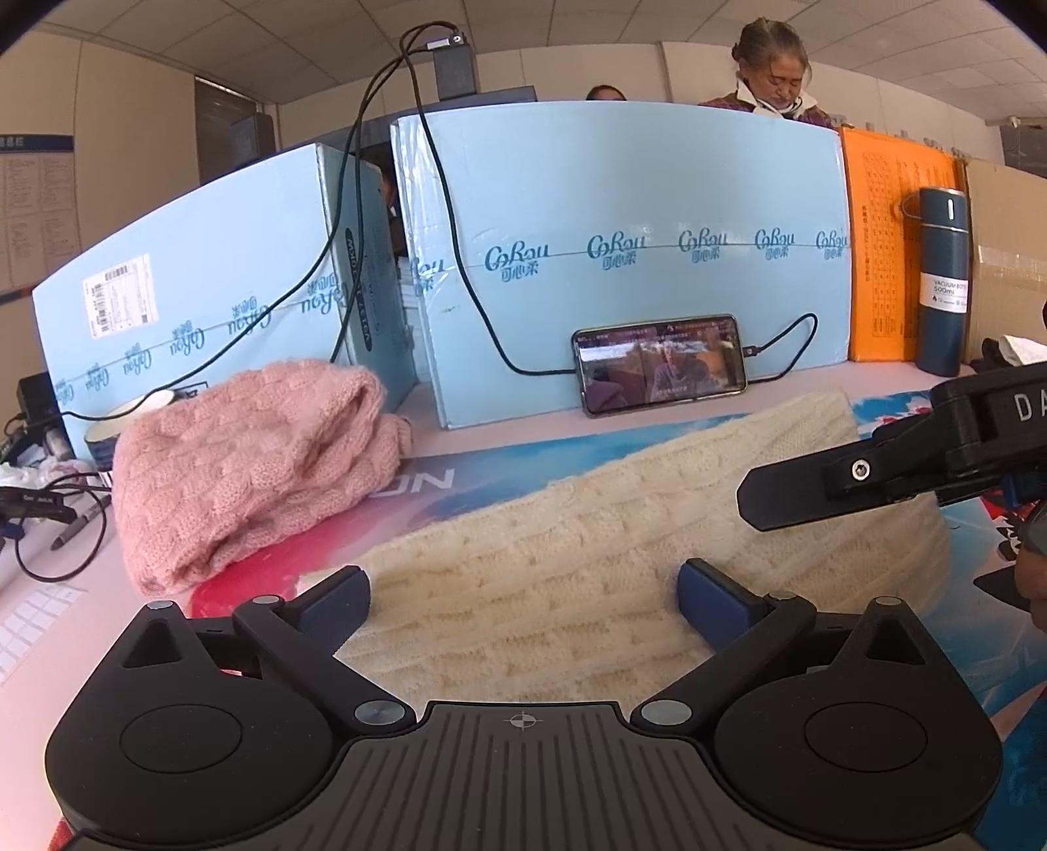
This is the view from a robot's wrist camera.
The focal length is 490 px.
Direction in the image for moving the pink knitted sweater seen at [230, 470] to the orange box seen at [885, 169]? Answer up or down. -> up
If the orange box seen at [885, 169] were picked up and set down at the phone, which way would it have moved across the image: left or right? -> left
Does moving the pink knitted sweater seen at [230, 470] to where the phone is mean moving it farther from the camera or closer to the camera? -> farther
In the photo, is the orange box seen at [885, 169] right or left of the pink knitted sweater seen at [230, 470]? -> right
If a person carried the orange box seen at [885, 169] to the pink knitted sweater seen at [230, 470], would they be moving it farther from the camera or closer to the camera? -> closer
Which way does the orange box seen at [885, 169] have to go in the picture to reach the phone? Up or down? -> down
Would a finger opening of 1 in be too small for the phone? Answer yes or no. -> yes
